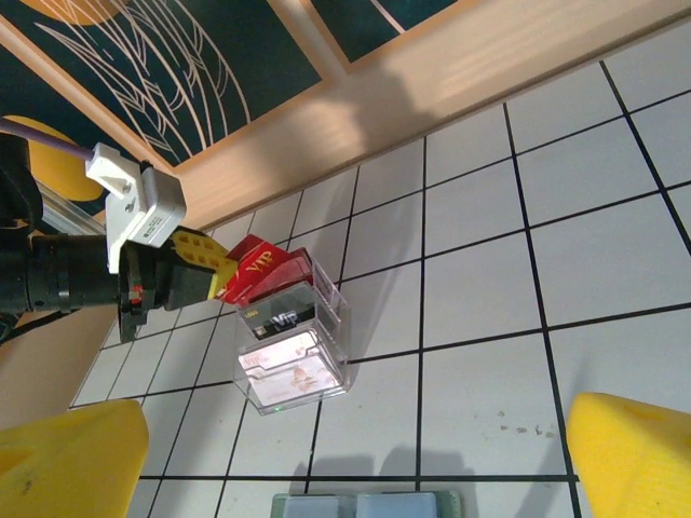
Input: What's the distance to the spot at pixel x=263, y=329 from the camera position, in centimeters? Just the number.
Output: 42.8
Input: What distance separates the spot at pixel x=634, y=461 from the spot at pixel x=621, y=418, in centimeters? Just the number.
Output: 0.7
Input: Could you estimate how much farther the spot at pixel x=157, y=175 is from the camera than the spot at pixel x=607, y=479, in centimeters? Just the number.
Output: 21.7
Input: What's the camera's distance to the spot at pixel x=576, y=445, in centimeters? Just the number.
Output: 8.8
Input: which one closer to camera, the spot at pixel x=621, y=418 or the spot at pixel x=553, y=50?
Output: spot at pixel x=621, y=418
